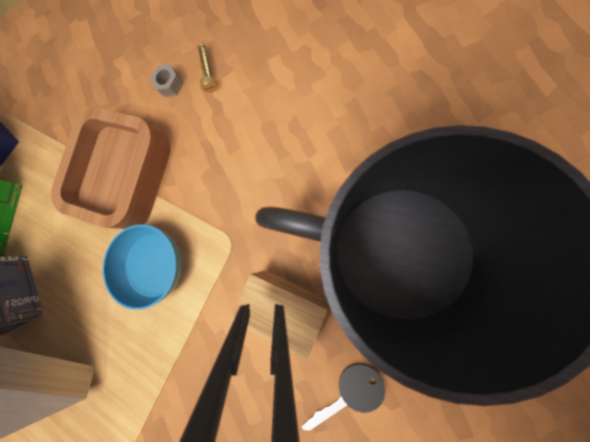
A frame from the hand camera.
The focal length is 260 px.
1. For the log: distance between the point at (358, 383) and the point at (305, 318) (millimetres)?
56 mm.
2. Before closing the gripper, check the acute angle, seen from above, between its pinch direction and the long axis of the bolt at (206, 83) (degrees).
78°.
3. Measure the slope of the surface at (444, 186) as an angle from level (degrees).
90°.
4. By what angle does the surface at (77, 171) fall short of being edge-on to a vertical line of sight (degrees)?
0°.
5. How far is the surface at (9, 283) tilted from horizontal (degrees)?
90°.
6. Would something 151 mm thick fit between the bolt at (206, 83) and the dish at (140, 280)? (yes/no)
No.
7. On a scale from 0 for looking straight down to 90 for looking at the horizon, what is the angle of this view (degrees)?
13°.
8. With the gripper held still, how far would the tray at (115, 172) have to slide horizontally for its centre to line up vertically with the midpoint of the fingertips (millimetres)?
158 mm.
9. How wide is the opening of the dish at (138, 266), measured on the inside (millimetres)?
54 mm.
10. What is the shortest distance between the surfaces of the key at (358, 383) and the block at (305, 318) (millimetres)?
24 mm.
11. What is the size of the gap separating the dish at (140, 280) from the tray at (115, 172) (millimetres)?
4 mm.
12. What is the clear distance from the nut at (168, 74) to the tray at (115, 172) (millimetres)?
27 mm.
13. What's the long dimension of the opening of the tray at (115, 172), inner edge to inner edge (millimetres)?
65 mm.
